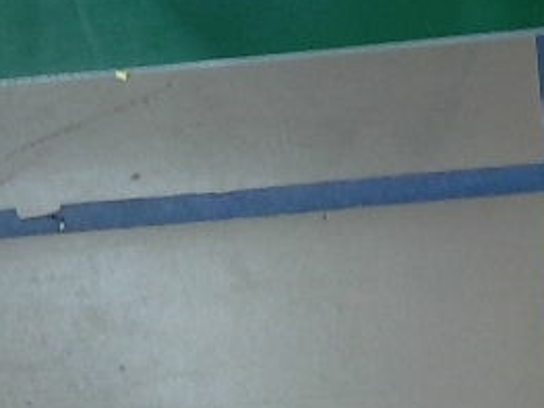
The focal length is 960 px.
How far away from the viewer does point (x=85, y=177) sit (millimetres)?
Roughly 340 millimeters.

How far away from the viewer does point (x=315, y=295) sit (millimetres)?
Roughly 334 millimeters.

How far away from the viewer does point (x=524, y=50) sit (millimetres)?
Roughly 308 millimeters.

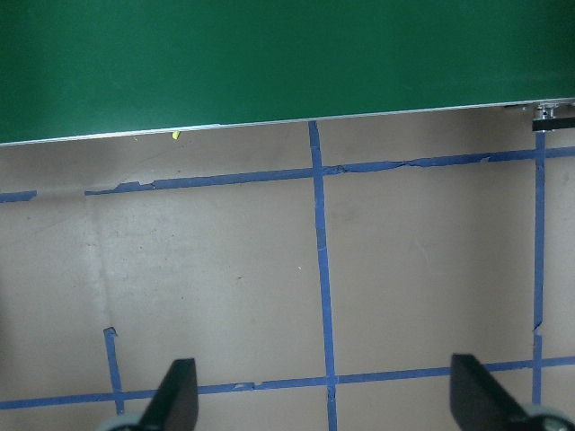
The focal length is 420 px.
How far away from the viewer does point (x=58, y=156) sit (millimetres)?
Roughly 441 millimeters.

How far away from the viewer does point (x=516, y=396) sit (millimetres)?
Roughly 486 millimeters.

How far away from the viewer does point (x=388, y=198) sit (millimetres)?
Roughly 450 millimeters.

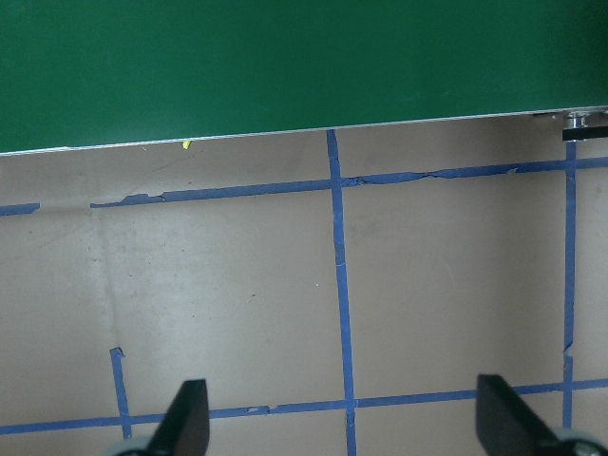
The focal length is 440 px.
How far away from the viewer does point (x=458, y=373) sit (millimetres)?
Roughly 477 millimeters.

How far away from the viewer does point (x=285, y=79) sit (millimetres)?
Roughly 360 millimeters.

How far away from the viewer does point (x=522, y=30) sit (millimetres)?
Roughly 358 millimeters.

